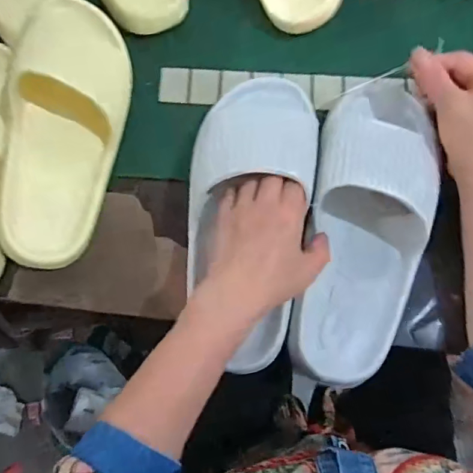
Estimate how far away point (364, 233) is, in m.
0.363
